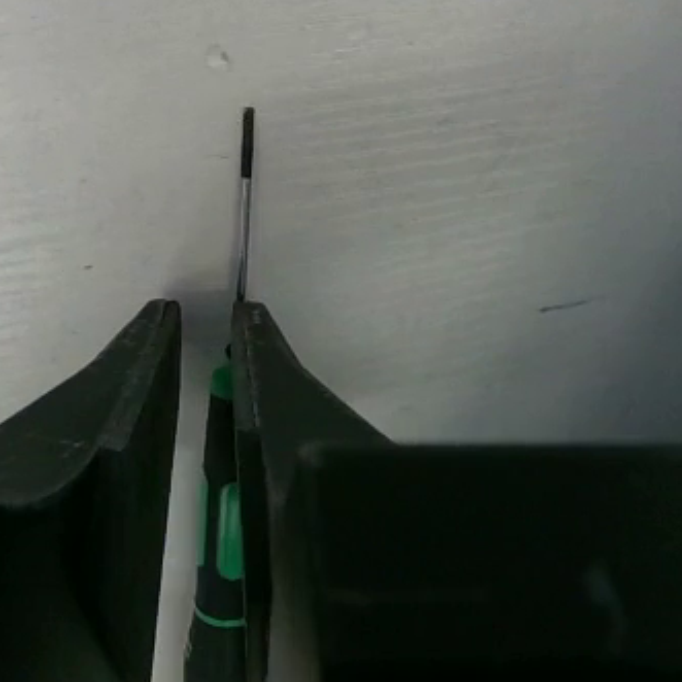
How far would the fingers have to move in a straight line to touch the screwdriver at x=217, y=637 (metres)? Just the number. 0.074
